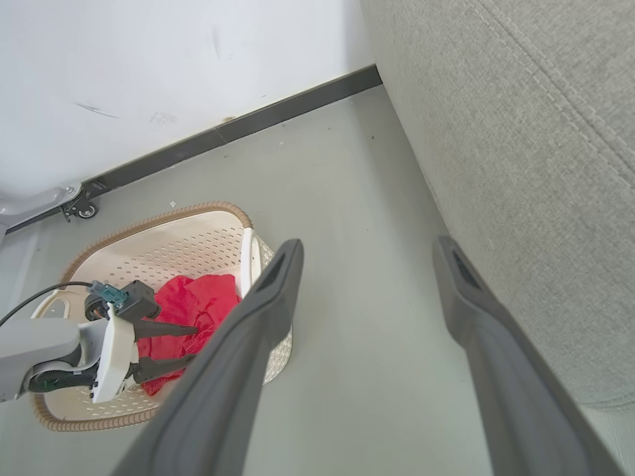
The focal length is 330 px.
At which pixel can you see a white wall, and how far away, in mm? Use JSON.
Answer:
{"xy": [126, 79], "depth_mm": 542}

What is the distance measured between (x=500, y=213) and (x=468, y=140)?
0.165 feet

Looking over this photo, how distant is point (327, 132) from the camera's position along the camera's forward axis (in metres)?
0.61

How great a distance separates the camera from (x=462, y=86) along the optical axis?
0.615 ft

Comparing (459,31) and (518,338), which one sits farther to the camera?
(459,31)

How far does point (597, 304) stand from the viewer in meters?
0.13

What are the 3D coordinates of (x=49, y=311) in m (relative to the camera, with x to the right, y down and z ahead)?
(-0.329, 0.091, 0.418)

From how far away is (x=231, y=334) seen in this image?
75mm

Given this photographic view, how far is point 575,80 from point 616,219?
62 millimetres

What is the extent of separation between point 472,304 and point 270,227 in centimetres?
50.4

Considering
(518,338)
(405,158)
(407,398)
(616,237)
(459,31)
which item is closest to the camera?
(518,338)

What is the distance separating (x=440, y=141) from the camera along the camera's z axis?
233 mm

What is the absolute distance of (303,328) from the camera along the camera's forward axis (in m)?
0.47

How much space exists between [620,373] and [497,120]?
0.457ft

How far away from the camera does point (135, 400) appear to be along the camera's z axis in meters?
0.41

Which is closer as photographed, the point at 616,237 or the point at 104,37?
the point at 616,237

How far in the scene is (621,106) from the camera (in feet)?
0.36

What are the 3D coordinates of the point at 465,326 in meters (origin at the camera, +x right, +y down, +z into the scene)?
(0.037, 0.022, 0.077)
